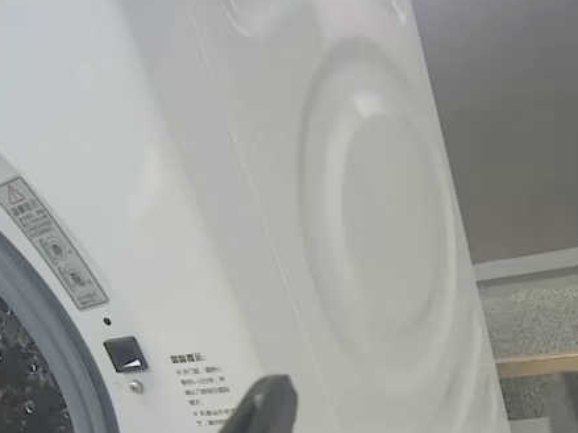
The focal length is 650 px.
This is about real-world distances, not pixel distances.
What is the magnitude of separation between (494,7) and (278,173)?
942 mm

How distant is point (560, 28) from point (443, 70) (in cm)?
22.7

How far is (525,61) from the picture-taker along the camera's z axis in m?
1.180

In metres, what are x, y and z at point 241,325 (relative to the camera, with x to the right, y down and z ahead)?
(-0.024, 0.057, 0.342)

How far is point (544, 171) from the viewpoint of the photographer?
47.89 inches

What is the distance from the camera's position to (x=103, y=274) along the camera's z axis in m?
0.366

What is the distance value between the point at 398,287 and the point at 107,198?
260 mm

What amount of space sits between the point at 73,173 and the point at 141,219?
0.041m

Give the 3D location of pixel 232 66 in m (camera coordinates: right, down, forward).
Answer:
(-0.029, -0.080, 0.374)

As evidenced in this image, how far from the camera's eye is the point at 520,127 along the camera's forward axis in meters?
1.215

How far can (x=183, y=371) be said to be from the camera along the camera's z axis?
365mm

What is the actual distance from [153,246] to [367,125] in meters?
0.236

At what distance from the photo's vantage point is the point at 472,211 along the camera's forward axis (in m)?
1.285

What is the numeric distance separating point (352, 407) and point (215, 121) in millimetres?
203

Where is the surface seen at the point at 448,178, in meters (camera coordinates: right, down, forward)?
(0.172, -0.043, 0.700)

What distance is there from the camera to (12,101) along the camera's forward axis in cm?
35.3

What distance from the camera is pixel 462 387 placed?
635 mm

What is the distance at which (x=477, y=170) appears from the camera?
126.9 centimetres
